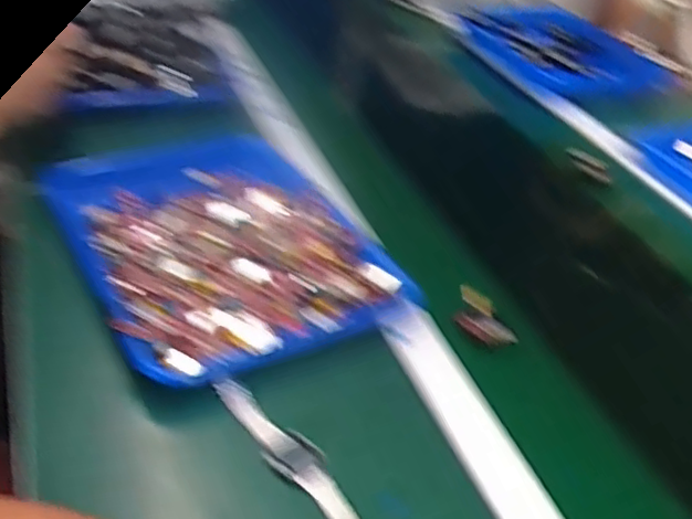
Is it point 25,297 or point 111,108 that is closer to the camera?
point 25,297

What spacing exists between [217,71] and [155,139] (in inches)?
8.44

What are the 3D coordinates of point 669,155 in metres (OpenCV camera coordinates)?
(0.428, -0.138, 0.974)

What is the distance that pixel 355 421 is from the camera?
1.757ft

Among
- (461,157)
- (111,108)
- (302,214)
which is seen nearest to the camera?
(302,214)

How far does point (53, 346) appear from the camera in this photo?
549 millimetres

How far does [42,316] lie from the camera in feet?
1.816

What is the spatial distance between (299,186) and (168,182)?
136 millimetres

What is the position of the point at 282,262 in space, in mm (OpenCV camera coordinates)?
(-58, 3, 668)

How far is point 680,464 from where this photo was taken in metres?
0.662

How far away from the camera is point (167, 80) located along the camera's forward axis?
0.932 m

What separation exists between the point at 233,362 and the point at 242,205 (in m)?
0.200

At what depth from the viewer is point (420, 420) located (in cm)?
52.8

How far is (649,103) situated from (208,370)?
0.969 m

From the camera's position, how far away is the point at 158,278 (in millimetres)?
626

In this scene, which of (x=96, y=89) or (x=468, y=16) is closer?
(x=96, y=89)

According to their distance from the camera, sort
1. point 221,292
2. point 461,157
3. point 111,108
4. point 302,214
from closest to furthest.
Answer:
point 221,292, point 302,214, point 111,108, point 461,157

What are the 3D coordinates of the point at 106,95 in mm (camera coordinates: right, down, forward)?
(-290, -199, 891)

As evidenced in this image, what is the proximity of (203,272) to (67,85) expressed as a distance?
1.230 feet

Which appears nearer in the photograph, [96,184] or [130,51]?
[96,184]

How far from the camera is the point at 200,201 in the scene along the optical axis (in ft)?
2.350

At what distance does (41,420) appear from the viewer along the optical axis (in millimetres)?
527

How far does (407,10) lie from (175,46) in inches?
18.79
